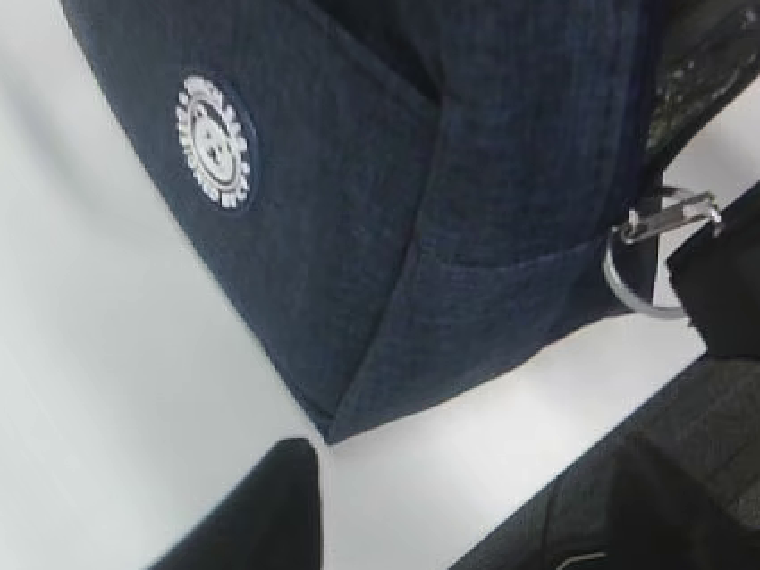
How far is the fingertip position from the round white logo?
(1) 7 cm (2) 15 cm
2
